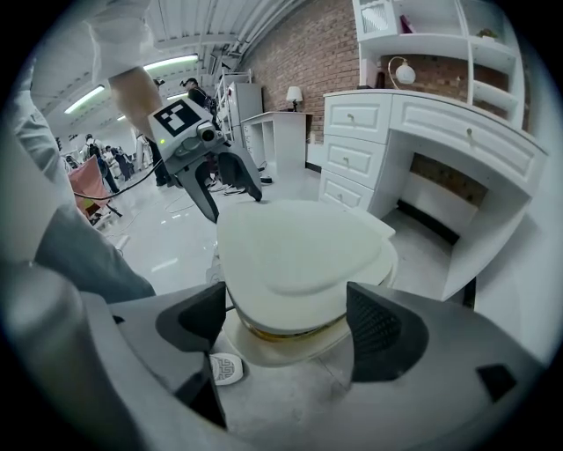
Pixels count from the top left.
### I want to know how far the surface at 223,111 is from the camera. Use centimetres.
278 cm.

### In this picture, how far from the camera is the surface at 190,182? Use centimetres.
16 cm.

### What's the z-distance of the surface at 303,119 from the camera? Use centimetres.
146 cm.

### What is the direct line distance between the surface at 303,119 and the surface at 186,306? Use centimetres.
196 cm.

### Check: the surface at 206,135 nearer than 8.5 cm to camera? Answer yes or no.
No.

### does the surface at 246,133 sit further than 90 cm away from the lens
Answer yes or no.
Yes.

